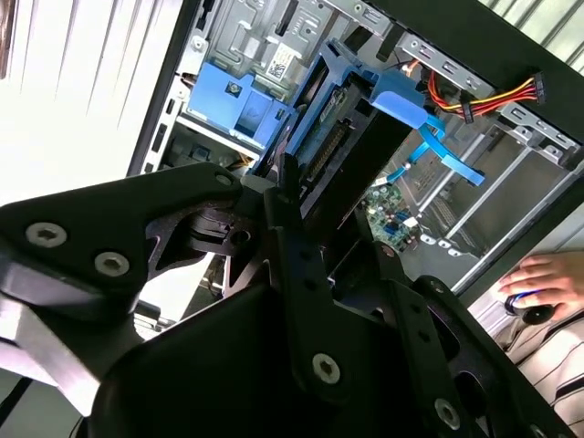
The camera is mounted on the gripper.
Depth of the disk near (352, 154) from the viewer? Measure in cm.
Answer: Approximately 12.2 centimetres.
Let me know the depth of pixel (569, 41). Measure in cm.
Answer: Approximately 40.6 centimetres.
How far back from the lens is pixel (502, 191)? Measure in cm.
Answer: Approximately 39.6 centimetres.
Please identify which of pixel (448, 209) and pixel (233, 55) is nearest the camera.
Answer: Pixel (233, 55).
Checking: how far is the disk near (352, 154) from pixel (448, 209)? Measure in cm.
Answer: Approximately 38.0 centimetres.
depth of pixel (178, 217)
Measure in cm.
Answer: Approximately 9.4 centimetres.
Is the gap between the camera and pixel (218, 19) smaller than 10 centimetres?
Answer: Nope.
